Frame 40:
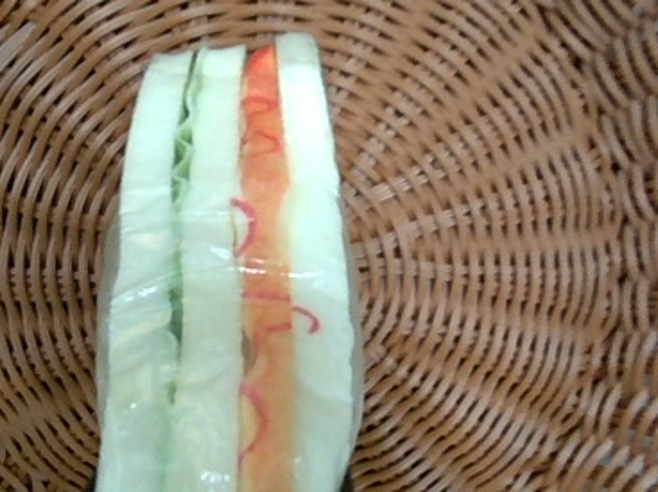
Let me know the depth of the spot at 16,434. 216 mm
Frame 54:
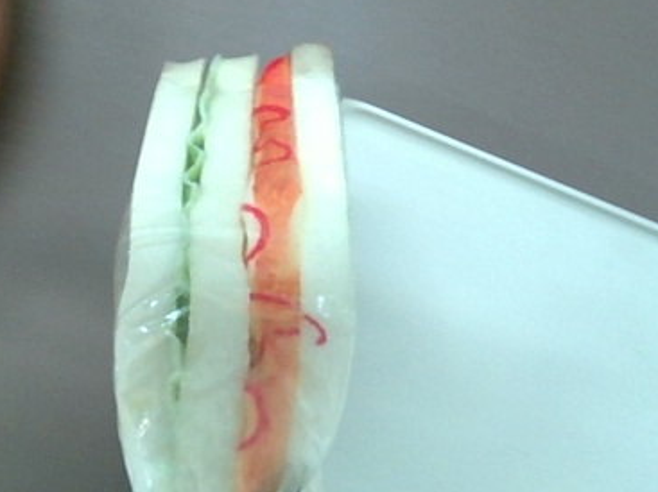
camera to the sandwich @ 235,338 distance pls 136 mm
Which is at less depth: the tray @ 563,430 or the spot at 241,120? the spot at 241,120
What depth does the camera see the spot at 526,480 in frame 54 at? 394 mm
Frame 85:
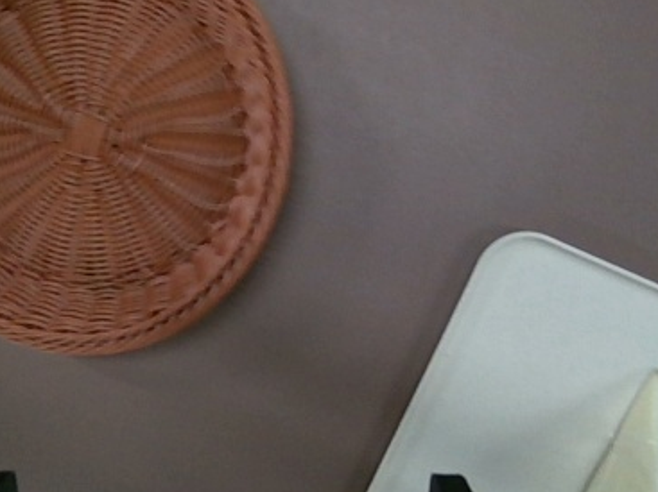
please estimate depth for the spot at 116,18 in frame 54 343 mm
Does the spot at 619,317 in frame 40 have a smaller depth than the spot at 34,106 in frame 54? yep
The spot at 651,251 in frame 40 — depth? 217 mm
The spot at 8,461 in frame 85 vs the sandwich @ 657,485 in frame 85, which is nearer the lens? the sandwich @ 657,485 in frame 85
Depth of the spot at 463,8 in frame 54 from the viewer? 356 mm
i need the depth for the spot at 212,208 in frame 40 141 mm
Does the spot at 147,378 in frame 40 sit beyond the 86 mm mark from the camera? yep
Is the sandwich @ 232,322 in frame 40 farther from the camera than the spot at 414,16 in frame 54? nope
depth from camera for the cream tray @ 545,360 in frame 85 481 mm
